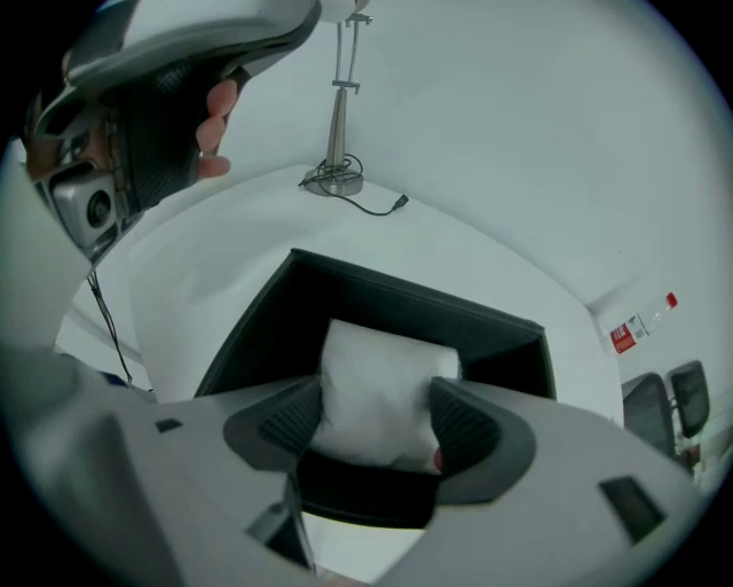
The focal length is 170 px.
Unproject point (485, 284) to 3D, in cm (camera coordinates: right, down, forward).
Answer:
(18.8, -1.1, 25.3)

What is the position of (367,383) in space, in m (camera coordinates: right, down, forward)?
(-0.002, 0.053, 0.093)

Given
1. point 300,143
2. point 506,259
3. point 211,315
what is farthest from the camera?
point 300,143

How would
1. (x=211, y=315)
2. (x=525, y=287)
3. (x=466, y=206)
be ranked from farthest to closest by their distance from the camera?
(x=466, y=206)
(x=525, y=287)
(x=211, y=315)

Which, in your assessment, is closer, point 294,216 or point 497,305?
point 497,305

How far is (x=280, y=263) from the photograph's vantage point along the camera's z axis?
0.23 m

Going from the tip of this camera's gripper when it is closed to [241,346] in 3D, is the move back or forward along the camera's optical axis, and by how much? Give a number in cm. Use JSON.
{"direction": "back", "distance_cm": 2.8}

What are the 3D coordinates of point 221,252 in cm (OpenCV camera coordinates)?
(-24.0, -6.3, 22.5)

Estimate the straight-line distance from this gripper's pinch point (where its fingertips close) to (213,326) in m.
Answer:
0.18

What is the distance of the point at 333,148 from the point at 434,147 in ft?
0.78

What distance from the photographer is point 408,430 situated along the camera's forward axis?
8.1 cm

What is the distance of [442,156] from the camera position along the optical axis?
0.33 meters

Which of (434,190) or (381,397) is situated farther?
(434,190)

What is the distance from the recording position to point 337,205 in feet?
1.12

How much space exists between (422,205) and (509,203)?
208 millimetres

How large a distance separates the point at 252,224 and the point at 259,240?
61mm

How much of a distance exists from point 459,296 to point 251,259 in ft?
1.01

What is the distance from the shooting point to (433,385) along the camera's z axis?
0.09 metres

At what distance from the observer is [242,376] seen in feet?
0.27

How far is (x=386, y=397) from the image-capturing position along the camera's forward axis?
90 millimetres

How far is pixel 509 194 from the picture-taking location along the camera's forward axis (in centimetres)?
29.4

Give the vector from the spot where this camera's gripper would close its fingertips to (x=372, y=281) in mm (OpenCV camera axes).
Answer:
(9, -59, 1)

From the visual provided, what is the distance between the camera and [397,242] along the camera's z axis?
28.5cm

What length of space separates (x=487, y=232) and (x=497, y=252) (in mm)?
92

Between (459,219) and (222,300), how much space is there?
0.51m

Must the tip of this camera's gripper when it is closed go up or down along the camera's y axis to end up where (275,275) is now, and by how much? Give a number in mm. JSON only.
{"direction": "up", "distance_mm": 63}

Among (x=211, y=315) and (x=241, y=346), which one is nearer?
(x=241, y=346)
